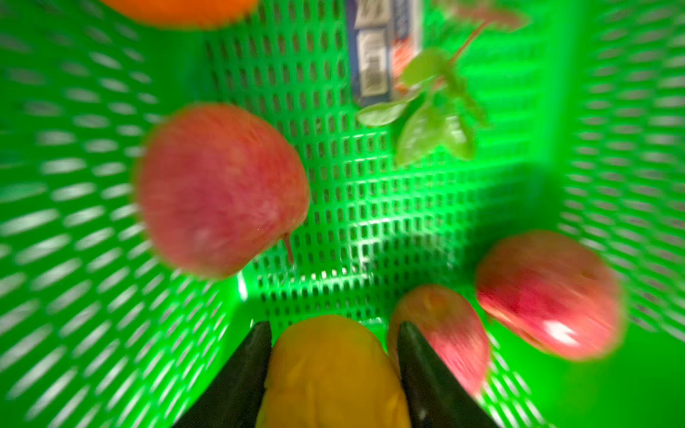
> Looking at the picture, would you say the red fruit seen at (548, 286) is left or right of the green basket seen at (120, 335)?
right
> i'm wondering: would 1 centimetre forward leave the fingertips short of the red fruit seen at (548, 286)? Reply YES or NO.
YES
